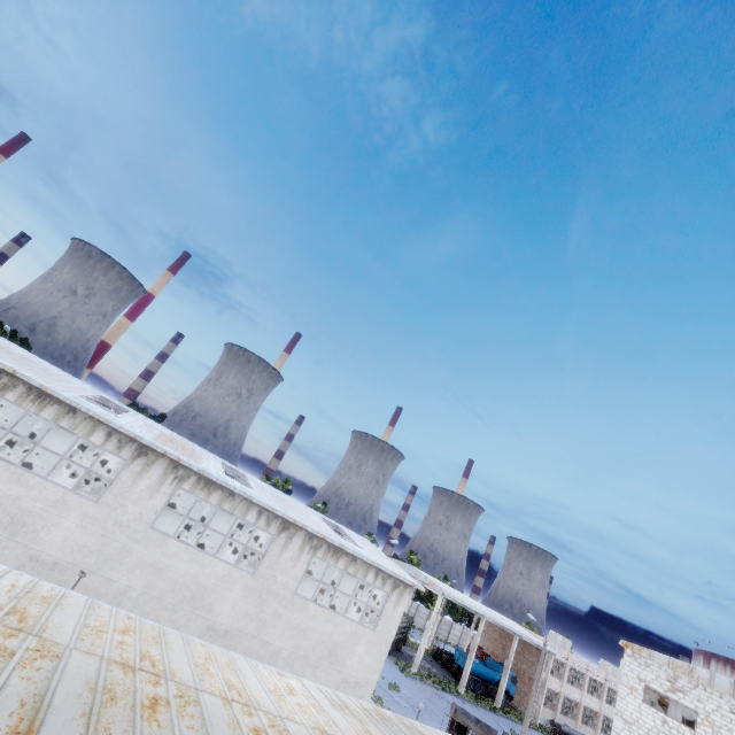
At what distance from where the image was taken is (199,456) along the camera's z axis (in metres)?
21.2

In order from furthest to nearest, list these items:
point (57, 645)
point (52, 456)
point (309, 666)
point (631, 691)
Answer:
point (52, 456), point (631, 691), point (309, 666), point (57, 645)

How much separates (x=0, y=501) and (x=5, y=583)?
36.4 feet

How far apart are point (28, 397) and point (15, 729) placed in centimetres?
1618

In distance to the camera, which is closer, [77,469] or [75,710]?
[75,710]

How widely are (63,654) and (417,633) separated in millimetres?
71915

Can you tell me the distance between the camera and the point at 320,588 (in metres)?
30.0

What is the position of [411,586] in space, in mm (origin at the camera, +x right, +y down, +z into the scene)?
(2703, 13376, 22469)

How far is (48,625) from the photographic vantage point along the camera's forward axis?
6242mm

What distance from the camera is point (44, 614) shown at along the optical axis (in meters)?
6.52

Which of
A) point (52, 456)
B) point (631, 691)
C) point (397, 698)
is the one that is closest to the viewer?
point (631, 691)

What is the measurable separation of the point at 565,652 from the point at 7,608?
64426 millimetres

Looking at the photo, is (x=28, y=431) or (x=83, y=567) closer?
(x=83, y=567)

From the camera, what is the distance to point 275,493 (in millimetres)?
24859

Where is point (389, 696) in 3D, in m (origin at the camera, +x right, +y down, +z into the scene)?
(1.73, 25.36, 28.33)

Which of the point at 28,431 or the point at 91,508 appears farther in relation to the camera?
the point at 28,431

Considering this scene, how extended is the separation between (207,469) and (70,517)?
5574 mm

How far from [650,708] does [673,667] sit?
301 centimetres

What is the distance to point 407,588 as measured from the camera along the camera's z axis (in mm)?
22297

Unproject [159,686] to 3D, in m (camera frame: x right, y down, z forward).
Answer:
(-3.43, 5.24, 6.04)

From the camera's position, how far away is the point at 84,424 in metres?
16.4

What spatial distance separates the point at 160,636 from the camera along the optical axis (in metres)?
8.12

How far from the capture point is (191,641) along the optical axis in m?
8.77
